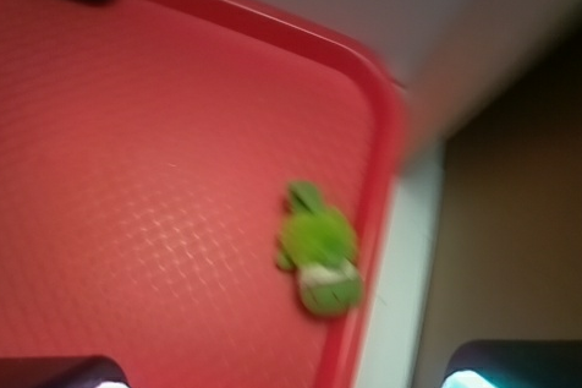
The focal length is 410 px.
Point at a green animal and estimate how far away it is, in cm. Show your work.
Pixel: (317, 239)
Edges: (307, 181), (325, 315)
Apparent span = √((325 − 307)² + (315 − 181)²) = 135 px
Physical span ≈ 8.2 cm
Depth = focal length × physical span ÷ apparent span = 410 × 8.2 ÷ 135 = 24.9 cm
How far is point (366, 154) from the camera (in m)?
0.272
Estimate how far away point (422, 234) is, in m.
0.269
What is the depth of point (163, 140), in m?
0.247
